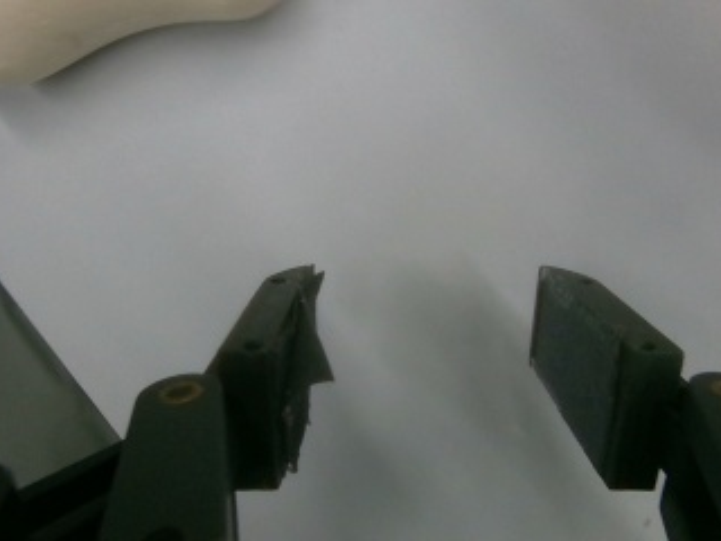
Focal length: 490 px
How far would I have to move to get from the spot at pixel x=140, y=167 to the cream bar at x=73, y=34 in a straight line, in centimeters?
Around 3.5cm, point to point.
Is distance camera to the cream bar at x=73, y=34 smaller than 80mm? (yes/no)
No.
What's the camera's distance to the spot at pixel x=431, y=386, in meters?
Roughly 0.124m.
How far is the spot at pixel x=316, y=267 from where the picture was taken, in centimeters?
Approximately 12.9cm.
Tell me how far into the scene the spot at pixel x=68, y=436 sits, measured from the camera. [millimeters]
188mm or so.
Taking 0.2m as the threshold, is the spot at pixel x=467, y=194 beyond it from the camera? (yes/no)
No.
